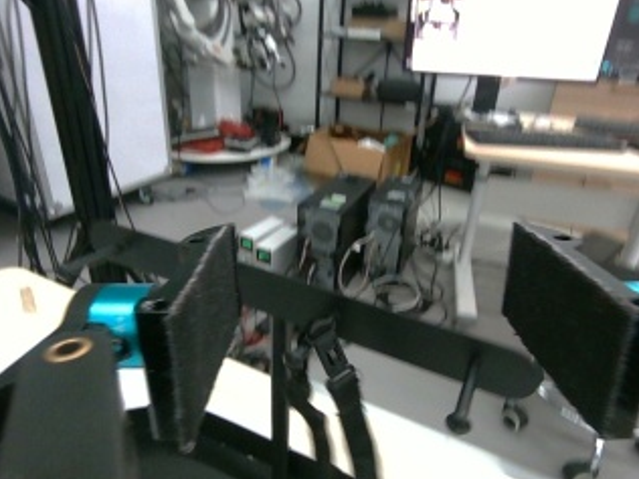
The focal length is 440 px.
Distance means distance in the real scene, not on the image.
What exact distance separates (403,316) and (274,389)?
0.10 metres

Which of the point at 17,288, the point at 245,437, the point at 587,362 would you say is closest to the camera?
the point at 587,362

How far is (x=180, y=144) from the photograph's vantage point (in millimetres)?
2701

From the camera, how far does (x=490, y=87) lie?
1.52m

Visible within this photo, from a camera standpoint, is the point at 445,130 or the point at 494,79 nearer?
the point at 494,79

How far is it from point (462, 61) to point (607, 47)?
1.427 ft

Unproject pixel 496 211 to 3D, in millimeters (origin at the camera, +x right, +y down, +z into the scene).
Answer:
(695, -111, 1712)

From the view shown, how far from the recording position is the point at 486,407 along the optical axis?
4.049 feet

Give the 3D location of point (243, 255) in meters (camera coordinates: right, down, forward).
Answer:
(-0.292, 0.063, 1.707)

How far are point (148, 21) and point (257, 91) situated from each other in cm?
138.0

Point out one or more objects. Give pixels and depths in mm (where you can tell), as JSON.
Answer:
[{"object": "strap", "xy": [344, 393]}, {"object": "bar", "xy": [375, 326], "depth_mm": 200}]

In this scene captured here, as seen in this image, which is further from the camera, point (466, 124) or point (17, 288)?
point (466, 124)

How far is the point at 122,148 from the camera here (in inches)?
84.04

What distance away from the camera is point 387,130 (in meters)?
2.80

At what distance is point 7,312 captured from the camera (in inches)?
19.20

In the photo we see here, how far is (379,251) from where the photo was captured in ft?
5.64

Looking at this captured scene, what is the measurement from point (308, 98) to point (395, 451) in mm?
3094

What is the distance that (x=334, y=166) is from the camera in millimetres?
2599
